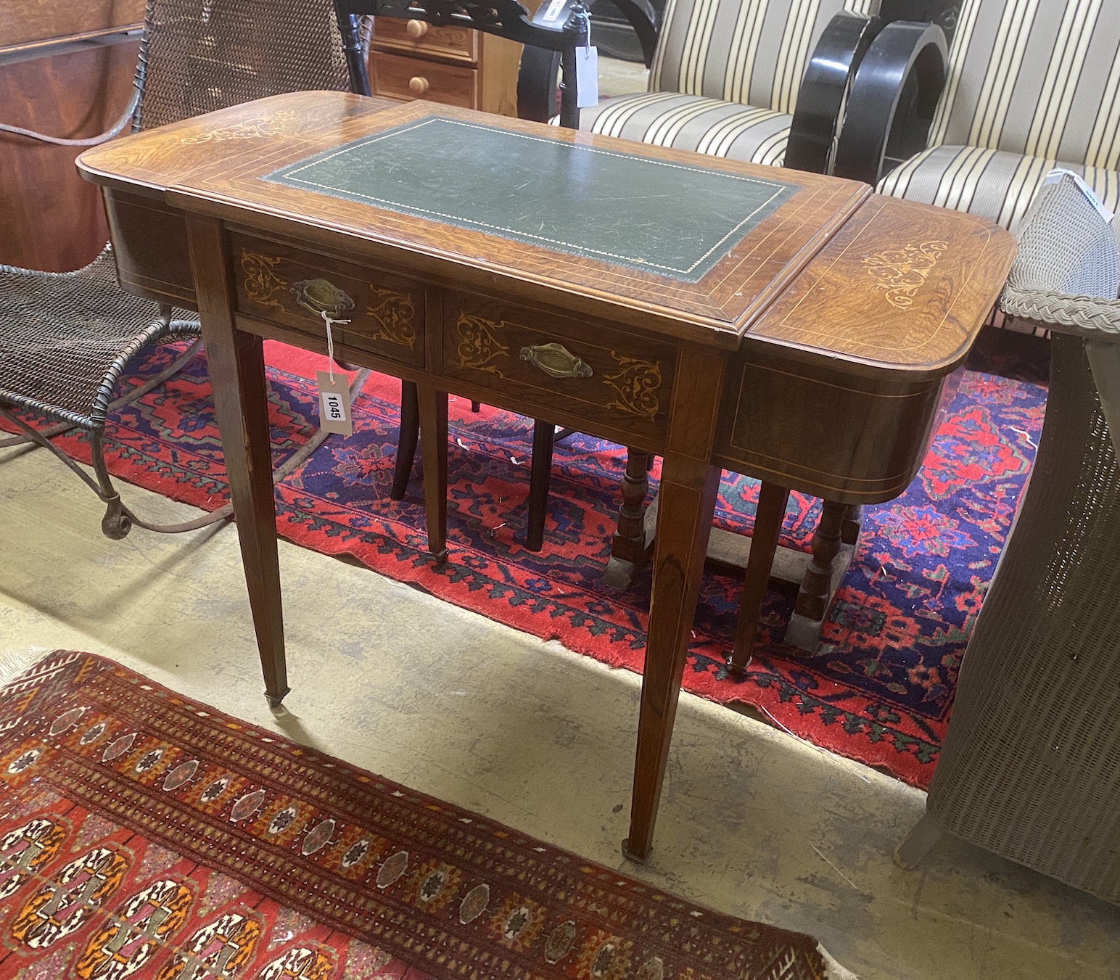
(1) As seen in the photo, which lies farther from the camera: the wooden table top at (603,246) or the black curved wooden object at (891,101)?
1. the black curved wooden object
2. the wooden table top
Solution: 1. the black curved wooden object
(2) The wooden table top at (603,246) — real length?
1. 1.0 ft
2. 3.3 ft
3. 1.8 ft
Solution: 2. 3.3 ft
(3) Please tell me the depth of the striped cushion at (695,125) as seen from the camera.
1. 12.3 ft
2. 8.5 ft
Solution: 2. 8.5 ft
